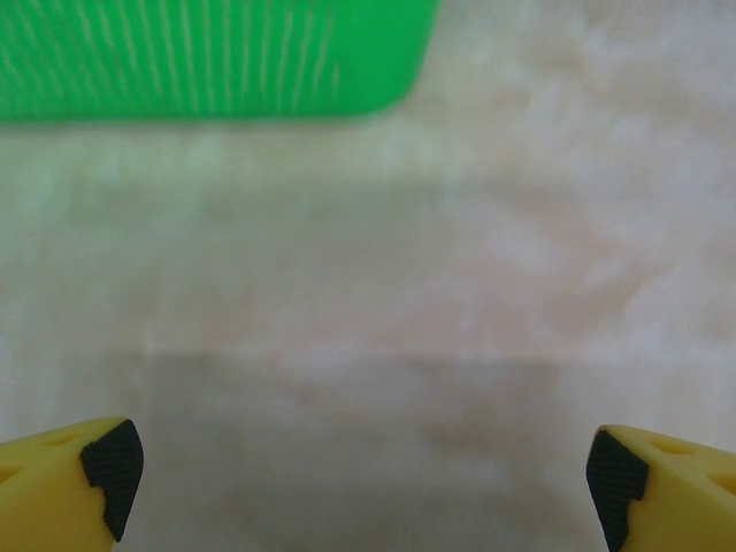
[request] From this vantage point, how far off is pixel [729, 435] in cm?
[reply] Around 12.9 centimeters.
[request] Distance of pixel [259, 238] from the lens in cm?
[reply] Maybe 17.7 centimeters.
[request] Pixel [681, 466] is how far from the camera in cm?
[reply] About 7.2 centimeters from the camera.
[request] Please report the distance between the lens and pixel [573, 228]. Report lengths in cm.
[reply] Close to 17.3 centimeters.
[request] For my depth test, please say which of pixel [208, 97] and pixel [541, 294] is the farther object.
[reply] My answer is pixel [208, 97].
